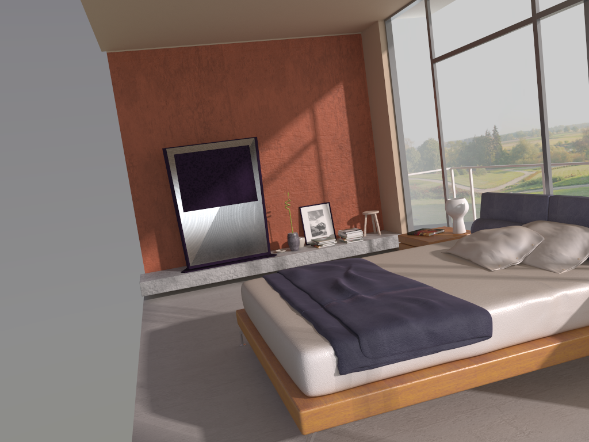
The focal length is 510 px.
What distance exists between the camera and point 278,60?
23.1 ft

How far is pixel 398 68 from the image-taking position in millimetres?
23184

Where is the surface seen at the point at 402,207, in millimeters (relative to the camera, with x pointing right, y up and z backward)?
(1504, 188, -7077)

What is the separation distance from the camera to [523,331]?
2.82 metres

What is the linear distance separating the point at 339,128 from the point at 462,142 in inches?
662

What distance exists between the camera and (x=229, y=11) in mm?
5493

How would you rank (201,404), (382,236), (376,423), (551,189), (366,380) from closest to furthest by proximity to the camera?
(366,380) < (376,423) < (201,404) < (551,189) < (382,236)

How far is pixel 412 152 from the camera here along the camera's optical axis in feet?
77.3

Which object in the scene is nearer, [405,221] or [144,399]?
[144,399]

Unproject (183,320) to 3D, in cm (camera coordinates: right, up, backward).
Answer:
(-116, -104, -533)

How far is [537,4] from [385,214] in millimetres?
3754

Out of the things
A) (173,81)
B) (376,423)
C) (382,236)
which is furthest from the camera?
(382,236)

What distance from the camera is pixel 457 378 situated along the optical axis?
2.66 m

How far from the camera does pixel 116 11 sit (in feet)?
16.4

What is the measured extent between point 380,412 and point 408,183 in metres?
4.86

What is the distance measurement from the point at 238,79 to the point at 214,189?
62.4 inches

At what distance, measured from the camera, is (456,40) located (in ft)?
72.2

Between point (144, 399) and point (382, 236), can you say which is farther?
point (382, 236)

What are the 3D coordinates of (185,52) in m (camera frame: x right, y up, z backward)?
(-1.43, 2.22, -6.70)

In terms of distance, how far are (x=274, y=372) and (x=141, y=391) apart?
1.29 metres

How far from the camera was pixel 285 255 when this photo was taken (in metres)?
6.68

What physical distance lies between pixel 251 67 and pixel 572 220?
4.66 meters

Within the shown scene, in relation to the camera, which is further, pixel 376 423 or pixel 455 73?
pixel 455 73
